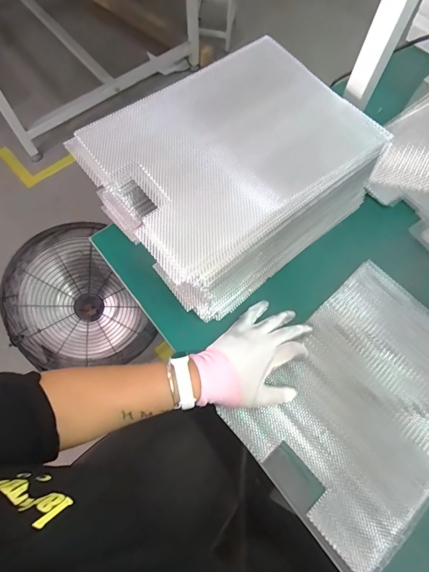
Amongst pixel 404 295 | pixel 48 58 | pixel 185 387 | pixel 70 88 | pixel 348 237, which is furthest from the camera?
pixel 70 88

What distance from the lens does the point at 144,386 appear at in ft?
1.333

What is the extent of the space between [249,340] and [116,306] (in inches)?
24.38

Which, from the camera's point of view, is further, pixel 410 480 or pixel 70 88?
pixel 70 88

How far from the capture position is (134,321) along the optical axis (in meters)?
1.024

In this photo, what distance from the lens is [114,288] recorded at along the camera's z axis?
0.976 meters

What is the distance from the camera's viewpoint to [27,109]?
1631mm

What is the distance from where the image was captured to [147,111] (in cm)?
44.6

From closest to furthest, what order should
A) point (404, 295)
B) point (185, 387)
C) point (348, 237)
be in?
1. point (185, 387)
2. point (404, 295)
3. point (348, 237)

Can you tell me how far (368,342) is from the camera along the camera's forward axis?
495 millimetres

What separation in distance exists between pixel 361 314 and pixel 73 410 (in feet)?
1.330

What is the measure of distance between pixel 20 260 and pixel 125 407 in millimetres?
697

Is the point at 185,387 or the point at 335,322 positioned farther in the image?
the point at 335,322

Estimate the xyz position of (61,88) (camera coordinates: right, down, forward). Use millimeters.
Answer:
(-742, -957, 1658)

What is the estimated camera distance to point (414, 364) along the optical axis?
479 millimetres

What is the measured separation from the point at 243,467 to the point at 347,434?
0.261 metres

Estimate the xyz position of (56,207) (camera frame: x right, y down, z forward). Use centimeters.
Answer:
(-74.0, -36.6, 159.8)

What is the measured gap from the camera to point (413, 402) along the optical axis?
18.12 inches

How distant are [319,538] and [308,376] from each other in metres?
0.185

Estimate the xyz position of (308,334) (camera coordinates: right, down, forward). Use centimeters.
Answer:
(13.5, 6.9, 48.8)

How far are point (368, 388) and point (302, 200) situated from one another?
27.7 centimetres

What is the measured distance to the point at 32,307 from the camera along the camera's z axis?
0.922 m
